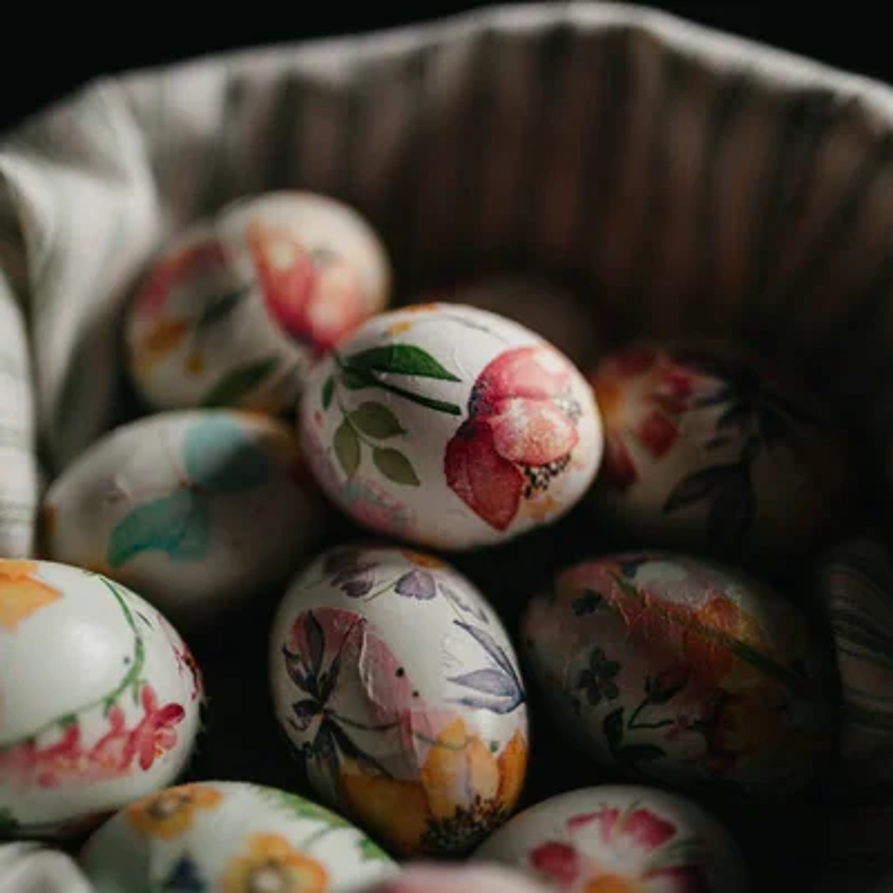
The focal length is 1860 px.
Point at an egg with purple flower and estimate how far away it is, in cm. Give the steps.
Position in the image: (400, 697)
Endpoints: (331, 550), (472, 847)
Apparent size = sqrt((472 - 331)**2 + (847 - 550)**2) = 329 px
True size ~ 5.7 cm
Depth = focal length * true size / apparent size = 1860 * 5.7 / 329 = 32.2 cm
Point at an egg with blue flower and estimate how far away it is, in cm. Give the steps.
Position in the image: (188, 510)
Endpoints: (43, 514), (322, 507)
Apparent size = sqrt((322 - 43)**2 + (514 - 507)**2) = 279 px
True size ~ 5.3 cm
Depth = focal length * true size / apparent size = 1860 * 5.3 / 279 = 35.3 cm
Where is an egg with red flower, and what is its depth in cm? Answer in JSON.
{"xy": [30, 697], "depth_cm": 30.1}
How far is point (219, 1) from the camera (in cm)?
47.6
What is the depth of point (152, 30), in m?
0.476
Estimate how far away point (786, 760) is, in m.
0.329
